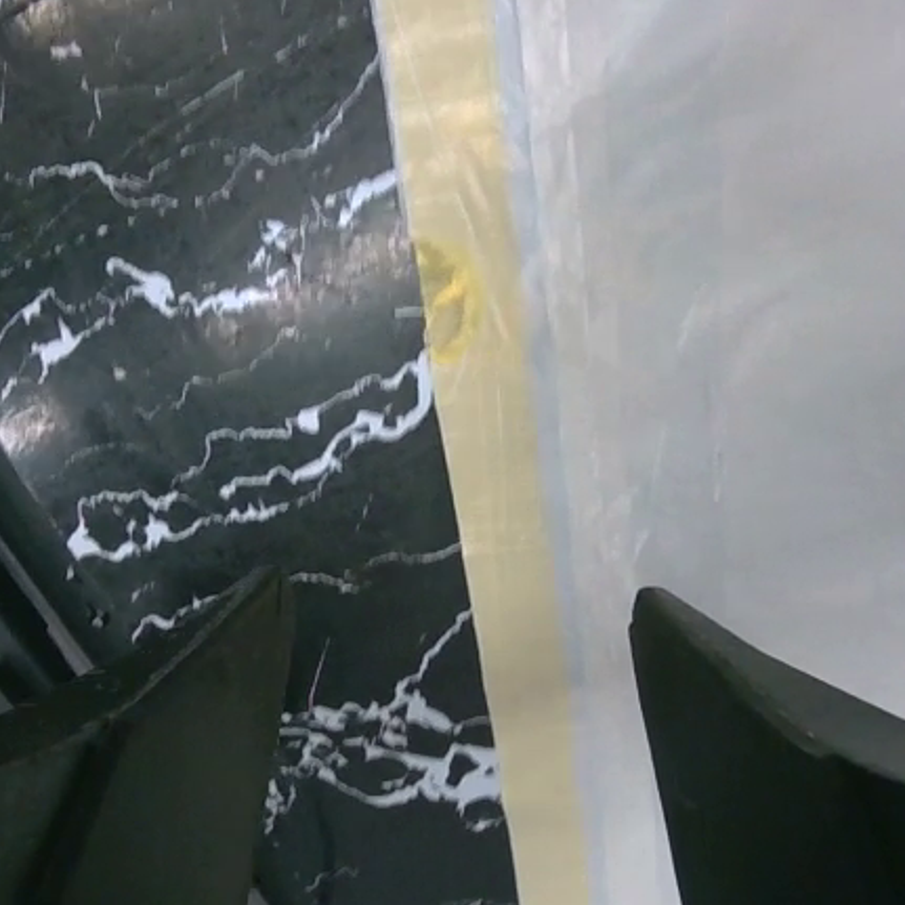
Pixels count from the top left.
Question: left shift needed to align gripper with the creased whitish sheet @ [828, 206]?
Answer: no

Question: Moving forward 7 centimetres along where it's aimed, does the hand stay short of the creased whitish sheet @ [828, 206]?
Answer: yes

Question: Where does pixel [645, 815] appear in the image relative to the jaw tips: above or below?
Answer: below

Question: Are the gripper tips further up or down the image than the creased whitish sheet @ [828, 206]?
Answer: down

